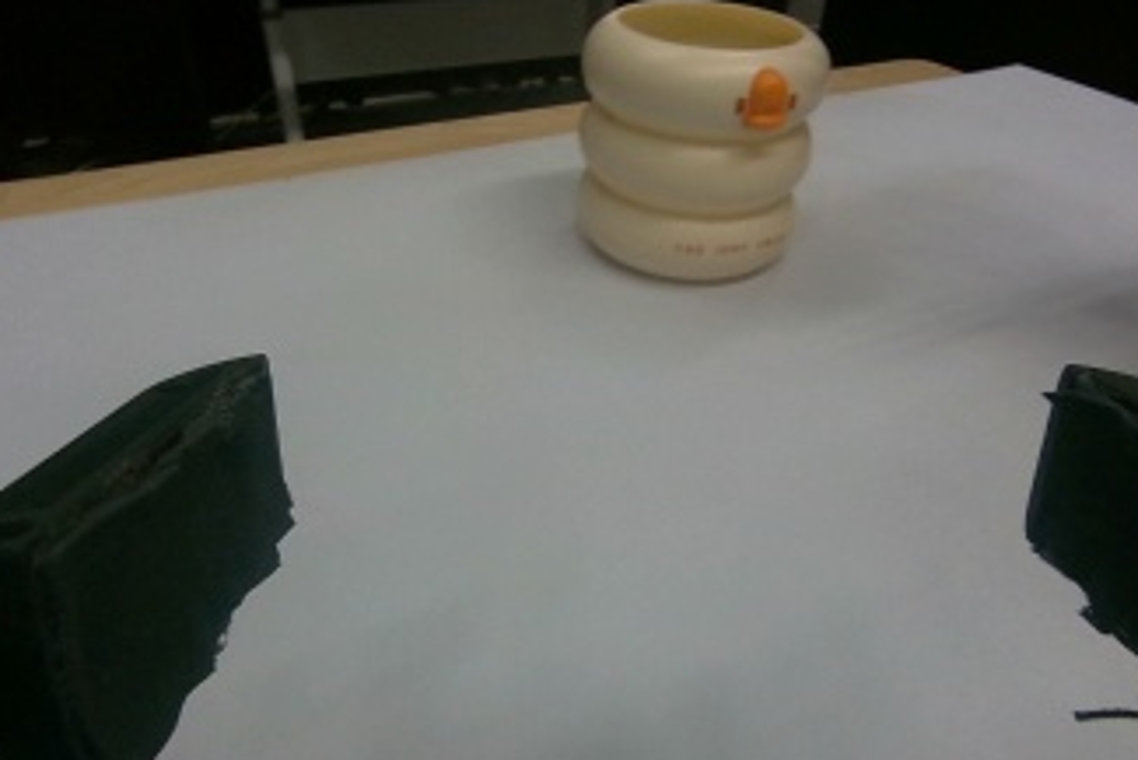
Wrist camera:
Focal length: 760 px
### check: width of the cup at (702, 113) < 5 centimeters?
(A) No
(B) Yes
(A)

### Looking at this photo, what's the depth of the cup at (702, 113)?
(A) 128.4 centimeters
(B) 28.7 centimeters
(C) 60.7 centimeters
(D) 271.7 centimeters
(B)

